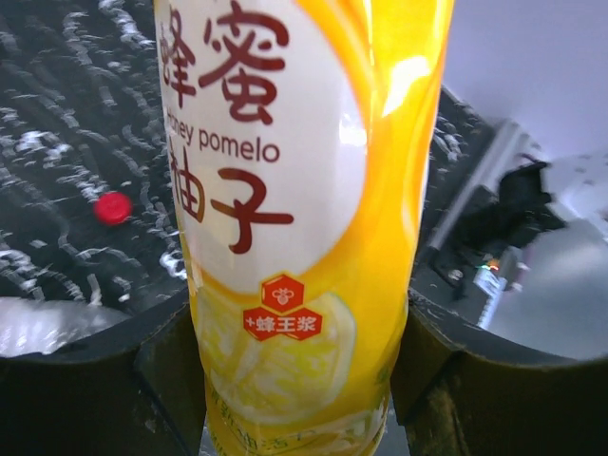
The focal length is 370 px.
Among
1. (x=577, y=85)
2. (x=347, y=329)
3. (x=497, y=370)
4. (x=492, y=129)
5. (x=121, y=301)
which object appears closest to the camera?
(x=497, y=370)

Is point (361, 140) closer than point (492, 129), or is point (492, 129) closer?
point (361, 140)

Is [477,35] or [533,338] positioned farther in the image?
[477,35]

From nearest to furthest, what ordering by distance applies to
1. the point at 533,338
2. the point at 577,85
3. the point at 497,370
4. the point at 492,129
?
the point at 497,370
the point at 533,338
the point at 577,85
the point at 492,129

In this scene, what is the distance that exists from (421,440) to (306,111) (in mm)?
87

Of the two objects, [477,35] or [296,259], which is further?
[477,35]

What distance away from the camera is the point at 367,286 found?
0.255ft

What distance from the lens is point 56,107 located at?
1.332 ft

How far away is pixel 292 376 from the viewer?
0.084m

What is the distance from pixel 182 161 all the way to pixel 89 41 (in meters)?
0.501

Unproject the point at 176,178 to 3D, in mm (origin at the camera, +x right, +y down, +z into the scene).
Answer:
(-26, -11, 75)

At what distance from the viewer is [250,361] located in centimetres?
8.4

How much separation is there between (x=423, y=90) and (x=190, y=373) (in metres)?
0.088

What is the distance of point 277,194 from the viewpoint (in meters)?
0.065

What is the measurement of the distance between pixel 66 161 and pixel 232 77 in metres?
0.414

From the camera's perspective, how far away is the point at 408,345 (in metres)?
0.100

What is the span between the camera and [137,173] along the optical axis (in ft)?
1.360

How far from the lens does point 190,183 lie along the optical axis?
71mm

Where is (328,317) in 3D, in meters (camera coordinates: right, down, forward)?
(0.005, 0.018, 0.078)

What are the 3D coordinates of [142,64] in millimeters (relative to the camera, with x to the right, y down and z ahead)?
(-206, -213, 466)

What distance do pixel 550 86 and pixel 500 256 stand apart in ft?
1.107

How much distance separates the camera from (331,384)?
0.087 meters

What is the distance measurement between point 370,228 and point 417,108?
23mm
